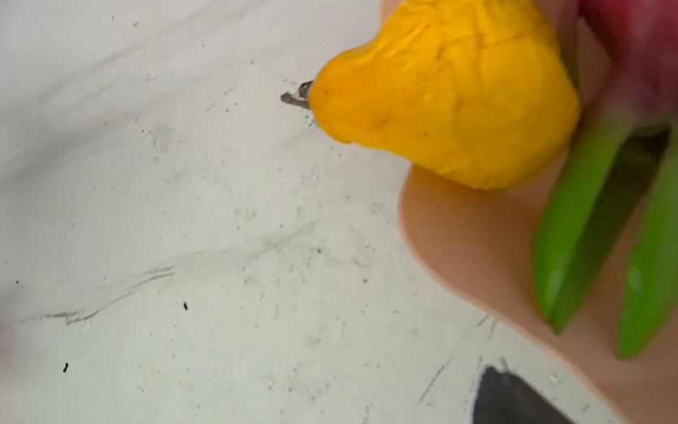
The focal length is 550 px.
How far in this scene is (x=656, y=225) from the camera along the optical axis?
0.188 meters

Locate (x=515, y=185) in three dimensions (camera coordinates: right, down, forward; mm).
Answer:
(57, -10, 206)

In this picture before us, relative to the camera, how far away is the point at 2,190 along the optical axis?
1.443 feet

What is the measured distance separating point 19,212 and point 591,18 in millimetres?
413

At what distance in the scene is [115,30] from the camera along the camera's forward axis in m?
0.429

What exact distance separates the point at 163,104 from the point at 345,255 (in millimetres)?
179

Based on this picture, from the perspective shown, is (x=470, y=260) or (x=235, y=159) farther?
(x=235, y=159)

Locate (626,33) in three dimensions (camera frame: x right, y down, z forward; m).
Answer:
(0.087, -0.054, 0.189)

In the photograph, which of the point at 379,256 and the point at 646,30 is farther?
the point at 379,256

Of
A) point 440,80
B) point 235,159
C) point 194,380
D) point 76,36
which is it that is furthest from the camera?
point 76,36

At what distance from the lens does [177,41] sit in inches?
15.33

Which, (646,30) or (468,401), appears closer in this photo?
(646,30)

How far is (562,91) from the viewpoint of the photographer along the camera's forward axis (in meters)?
0.187

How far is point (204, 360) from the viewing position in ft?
1.005

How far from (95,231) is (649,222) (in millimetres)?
319

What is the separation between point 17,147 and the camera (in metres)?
0.447

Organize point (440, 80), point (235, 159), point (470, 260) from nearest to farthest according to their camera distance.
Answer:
point (440, 80) < point (470, 260) < point (235, 159)

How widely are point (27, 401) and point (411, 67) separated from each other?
0.331m

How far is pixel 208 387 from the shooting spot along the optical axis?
0.987ft

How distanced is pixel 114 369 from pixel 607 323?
0.258m

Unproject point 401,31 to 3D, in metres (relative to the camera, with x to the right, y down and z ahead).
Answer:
(0.020, -0.057, 0.187)

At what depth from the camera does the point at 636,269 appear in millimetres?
191

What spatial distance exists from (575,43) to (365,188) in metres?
0.116
